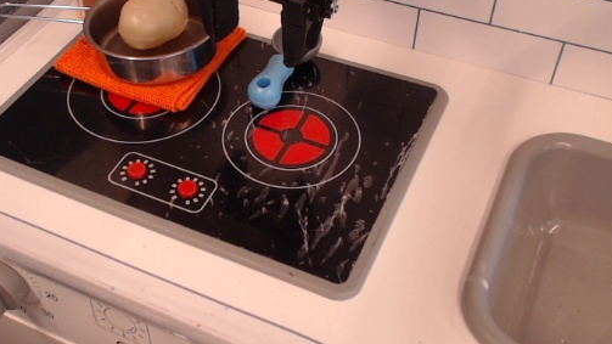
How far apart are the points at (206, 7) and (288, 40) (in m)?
0.06
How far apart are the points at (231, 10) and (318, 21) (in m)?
0.06
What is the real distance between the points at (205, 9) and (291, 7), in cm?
6.6
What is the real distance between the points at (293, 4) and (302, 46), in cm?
3.0
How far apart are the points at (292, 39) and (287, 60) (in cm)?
1.8
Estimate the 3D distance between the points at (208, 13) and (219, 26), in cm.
1.4
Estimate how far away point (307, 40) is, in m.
0.45
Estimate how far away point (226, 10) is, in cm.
46.8
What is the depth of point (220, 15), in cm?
46.4
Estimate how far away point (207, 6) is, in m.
0.45
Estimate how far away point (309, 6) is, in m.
0.41
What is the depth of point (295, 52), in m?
0.43
